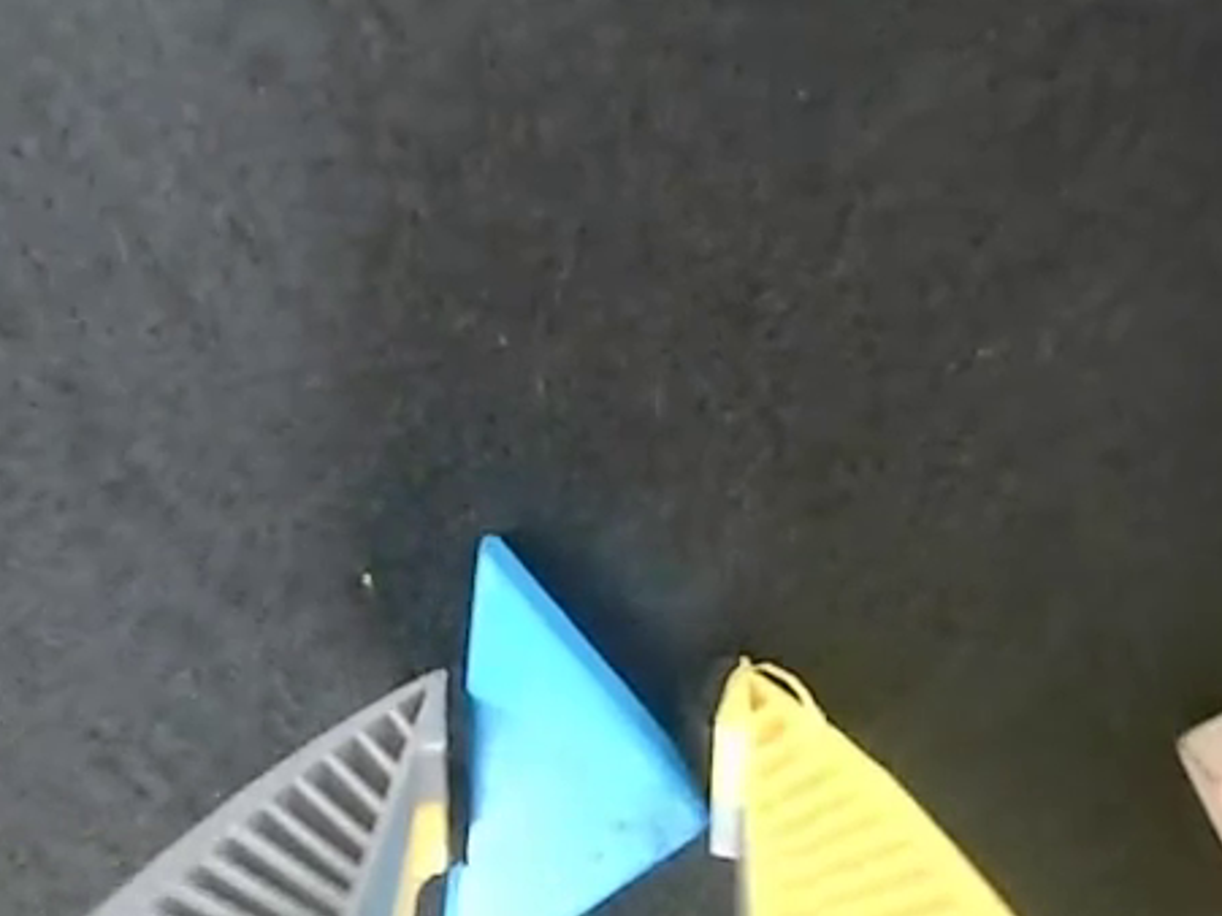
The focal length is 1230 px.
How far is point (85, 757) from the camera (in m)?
0.113
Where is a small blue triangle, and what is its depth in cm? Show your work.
Pixel: (554, 784)
Edge pixels: (471, 771), (700, 791)
Size in the image = sqrt((700 - 471)^2 + (791 - 771)^2) = 230 px
Physical size ≈ 2.1 cm
Depth = focal length * physical size / size in the image = 1230 * 2.1 / 230 = 11.2 cm
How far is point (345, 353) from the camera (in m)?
0.096
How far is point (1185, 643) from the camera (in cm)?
10.5
